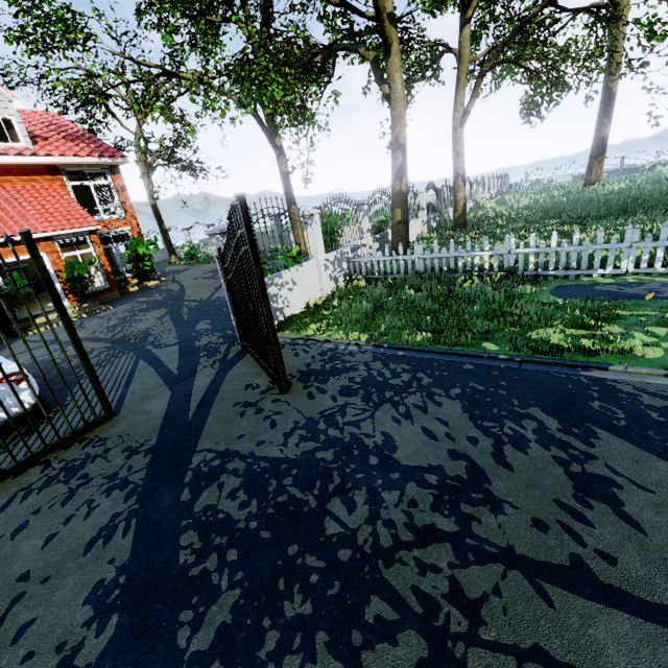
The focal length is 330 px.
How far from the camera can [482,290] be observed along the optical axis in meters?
8.41

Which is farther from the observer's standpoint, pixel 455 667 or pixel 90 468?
pixel 90 468

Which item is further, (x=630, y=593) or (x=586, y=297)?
(x=586, y=297)

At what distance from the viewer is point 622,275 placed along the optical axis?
7.70 meters

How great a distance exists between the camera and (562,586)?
2.32 m

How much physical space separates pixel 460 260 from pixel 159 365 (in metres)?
8.15

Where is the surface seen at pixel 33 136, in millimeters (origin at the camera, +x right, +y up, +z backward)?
(-13715, 9040, -15266)

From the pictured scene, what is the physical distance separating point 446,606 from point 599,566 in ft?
3.79

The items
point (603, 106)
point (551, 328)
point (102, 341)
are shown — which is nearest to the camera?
point (551, 328)

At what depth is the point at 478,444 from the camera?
3.69 metres

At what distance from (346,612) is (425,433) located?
2046mm

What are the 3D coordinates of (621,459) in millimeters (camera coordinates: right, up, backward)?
(2769, -1211, -3217)

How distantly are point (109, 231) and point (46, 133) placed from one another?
520 cm

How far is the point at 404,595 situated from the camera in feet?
7.93

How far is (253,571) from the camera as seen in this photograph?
2.75 meters

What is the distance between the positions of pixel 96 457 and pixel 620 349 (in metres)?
7.67

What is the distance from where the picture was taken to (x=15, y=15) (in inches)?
428

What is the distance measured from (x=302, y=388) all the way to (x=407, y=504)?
2.68 m

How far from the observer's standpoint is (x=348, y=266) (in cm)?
1138

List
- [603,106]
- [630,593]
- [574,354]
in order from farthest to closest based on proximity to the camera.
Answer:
1. [603,106]
2. [574,354]
3. [630,593]

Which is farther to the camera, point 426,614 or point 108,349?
point 108,349

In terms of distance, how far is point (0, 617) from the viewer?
272cm

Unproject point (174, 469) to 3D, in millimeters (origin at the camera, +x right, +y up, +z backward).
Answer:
(-1934, -1642, -4059)
